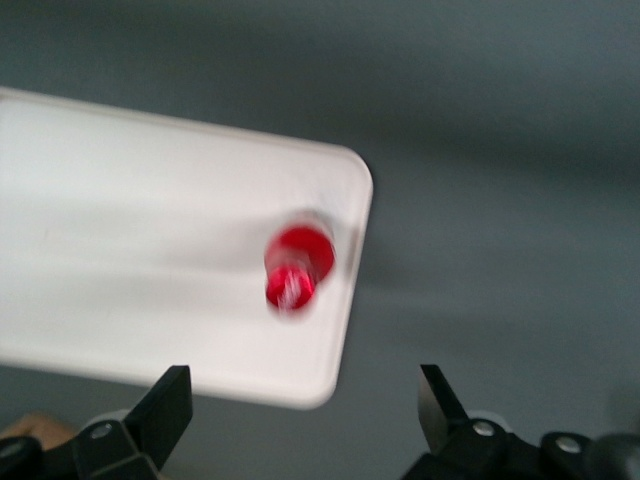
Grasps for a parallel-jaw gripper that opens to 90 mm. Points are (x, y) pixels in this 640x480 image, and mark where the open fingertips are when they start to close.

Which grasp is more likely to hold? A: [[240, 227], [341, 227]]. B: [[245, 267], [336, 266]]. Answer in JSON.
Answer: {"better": "B", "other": "misses"}

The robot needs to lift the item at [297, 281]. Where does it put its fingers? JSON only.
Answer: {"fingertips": [[249, 260], [334, 274]]}

